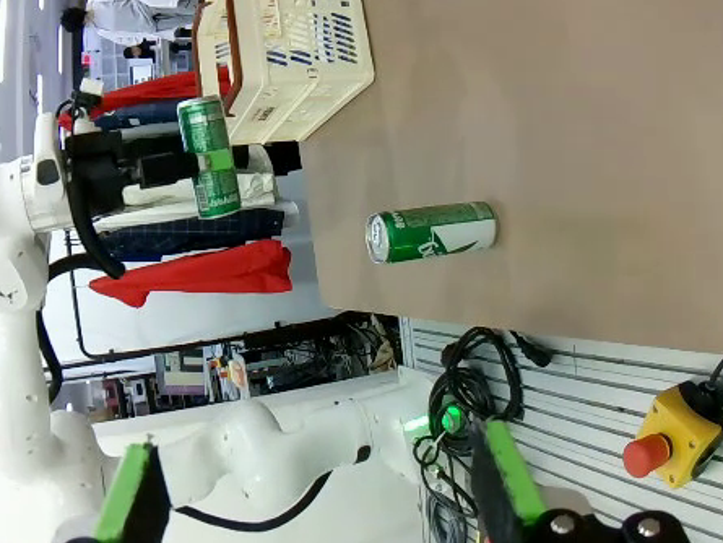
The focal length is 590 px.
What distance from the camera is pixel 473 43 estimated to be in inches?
23.23

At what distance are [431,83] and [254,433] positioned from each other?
597 mm

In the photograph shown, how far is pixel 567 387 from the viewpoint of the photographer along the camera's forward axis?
0.736 m

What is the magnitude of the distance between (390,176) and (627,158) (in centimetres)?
43.9

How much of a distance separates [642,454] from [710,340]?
0.172 m

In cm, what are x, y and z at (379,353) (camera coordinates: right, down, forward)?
(9.4, 42.3, 298.2)

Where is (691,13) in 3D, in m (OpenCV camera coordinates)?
(0.235, -0.180, 0.336)

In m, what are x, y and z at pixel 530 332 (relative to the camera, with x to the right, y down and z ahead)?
(0.173, 0.062, 0.576)

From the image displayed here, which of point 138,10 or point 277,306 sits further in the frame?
point 138,10

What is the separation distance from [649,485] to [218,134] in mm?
637

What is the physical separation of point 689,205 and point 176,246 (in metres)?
1.961

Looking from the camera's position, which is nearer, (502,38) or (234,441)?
(502,38)

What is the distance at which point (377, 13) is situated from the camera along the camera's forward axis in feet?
2.553

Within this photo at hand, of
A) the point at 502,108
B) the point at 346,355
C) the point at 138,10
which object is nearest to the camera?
the point at 502,108

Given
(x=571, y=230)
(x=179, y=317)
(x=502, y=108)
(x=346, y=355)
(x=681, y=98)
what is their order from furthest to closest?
(x=346, y=355) > (x=179, y=317) > (x=502, y=108) > (x=571, y=230) > (x=681, y=98)

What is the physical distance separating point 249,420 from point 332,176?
0.454 meters

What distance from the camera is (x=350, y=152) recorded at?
0.956m

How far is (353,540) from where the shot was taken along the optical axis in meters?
2.147

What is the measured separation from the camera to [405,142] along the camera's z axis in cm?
77.1

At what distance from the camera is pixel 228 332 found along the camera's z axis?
8.696ft

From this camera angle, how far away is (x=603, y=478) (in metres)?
0.679

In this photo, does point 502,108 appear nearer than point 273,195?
Yes

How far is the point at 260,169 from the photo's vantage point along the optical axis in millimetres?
2034
